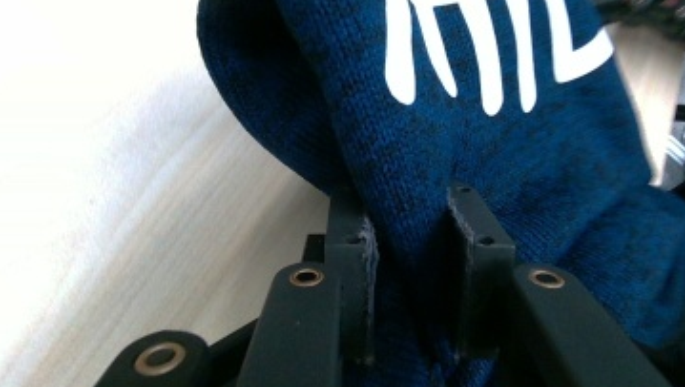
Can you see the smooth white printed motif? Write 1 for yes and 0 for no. 1
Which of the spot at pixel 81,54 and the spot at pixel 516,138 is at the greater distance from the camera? The spot at pixel 81,54
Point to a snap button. This photo doesn't show any snap button.
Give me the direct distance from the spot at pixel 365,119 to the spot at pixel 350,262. 0.030 meters
